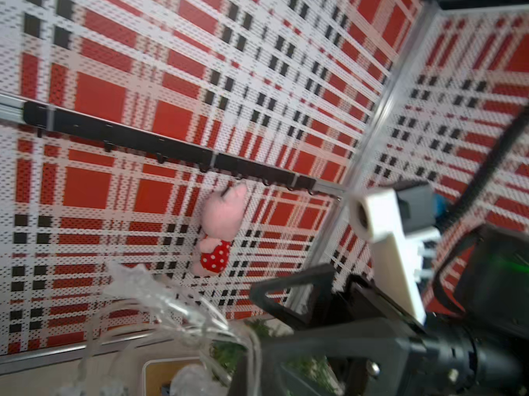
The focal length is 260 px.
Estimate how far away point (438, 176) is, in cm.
65.5
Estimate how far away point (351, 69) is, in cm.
64.7
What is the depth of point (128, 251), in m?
0.58
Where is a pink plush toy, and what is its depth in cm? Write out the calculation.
Position in the image: (222, 210)
Opposite edges: (211, 275), (227, 189)
Apparent span = √((227 - 211)² + (275 - 189)²) = 87 px
Real span ≈ 18.3 cm
Distance from the camera = focal length × real span / apparent span = 260 × 18.3 / 87 = 54.7 cm
